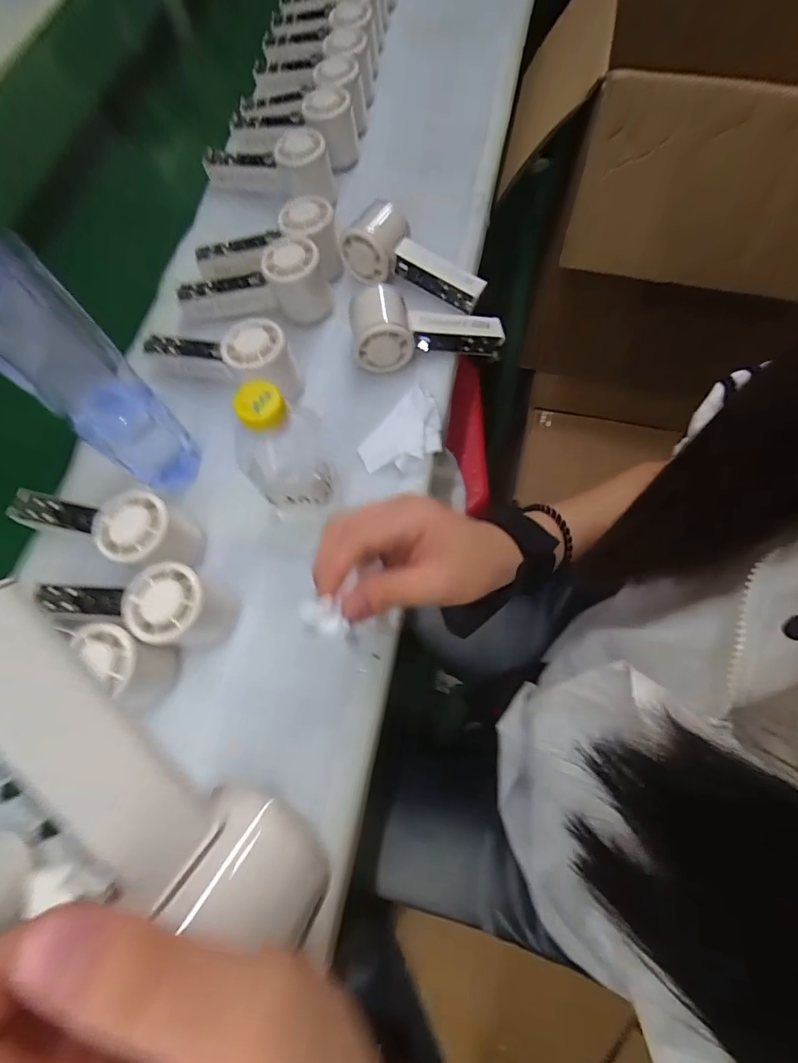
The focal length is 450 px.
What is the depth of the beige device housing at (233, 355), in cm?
41.7
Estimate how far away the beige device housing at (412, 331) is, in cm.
44.2
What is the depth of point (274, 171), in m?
0.49
